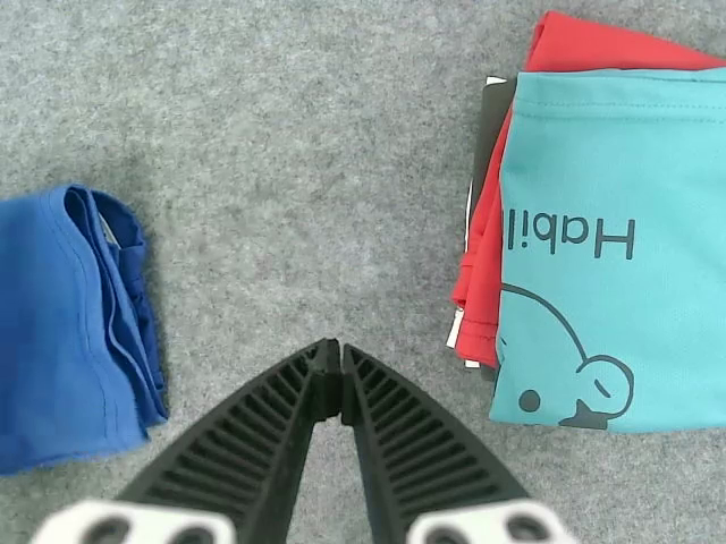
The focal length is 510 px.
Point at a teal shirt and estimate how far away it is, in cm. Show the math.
Position in the image: (613, 249)
Opposite edges: (608, 70), (608, 428)
Size in pixels = 428 − 70 = 358 px
Physical size ≈ 16.0 cm
Depth = focal length × physical size / size in pixels = 510 × 16.0 / 358 = 22.8 cm
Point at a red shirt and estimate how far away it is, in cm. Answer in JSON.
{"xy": [590, 47], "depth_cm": 24.5}
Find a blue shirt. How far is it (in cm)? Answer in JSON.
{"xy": [57, 329], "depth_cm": 28.0}
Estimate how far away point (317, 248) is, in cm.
30.4
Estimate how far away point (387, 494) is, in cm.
8.3
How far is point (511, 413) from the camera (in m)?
0.24
